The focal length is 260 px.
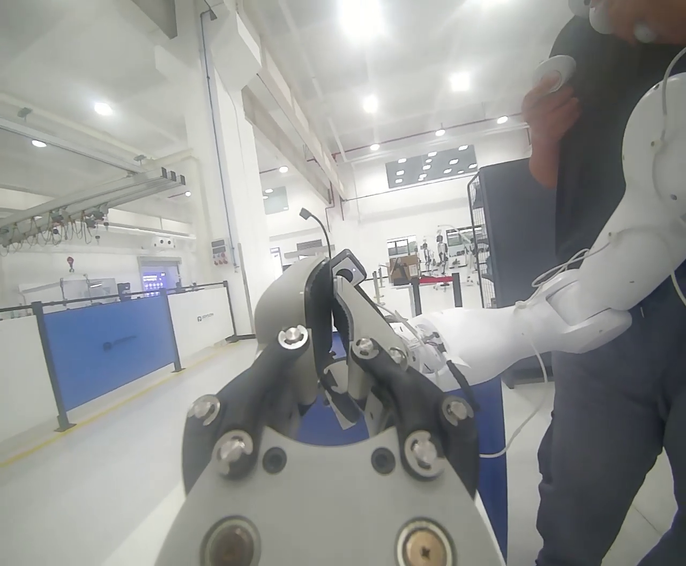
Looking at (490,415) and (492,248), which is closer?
(490,415)

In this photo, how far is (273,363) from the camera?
8.4cm

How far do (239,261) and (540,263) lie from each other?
14.093 feet

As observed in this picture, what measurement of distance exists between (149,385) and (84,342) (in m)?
0.96

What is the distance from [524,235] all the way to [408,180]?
593.4 cm

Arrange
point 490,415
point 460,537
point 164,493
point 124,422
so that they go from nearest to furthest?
1. point 460,537
2. point 490,415
3. point 164,493
4. point 124,422

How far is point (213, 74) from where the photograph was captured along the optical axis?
13.779 feet

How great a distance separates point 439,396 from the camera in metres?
0.08

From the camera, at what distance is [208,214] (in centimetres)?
455.5

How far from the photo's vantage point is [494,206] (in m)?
1.74

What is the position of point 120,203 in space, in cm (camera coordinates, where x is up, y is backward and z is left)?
(142.3, -445.6, 386.4)

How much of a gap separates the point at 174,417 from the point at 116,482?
0.76 meters

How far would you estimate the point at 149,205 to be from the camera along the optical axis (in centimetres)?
516.7

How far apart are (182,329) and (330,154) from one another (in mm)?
6108

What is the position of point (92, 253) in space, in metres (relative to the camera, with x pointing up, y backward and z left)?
(0.530, -4.519, 4.471)

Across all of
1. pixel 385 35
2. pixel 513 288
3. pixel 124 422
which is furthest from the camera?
pixel 385 35

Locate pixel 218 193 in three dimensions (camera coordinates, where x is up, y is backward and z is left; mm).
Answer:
(1579, -4475, 2029)

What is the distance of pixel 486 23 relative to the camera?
3922 mm

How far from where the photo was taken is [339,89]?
17.639 ft

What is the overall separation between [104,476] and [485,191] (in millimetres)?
3224

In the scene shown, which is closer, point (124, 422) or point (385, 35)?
point (124, 422)

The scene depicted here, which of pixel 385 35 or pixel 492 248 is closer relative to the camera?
pixel 492 248

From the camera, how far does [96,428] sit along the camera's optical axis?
218.0 centimetres
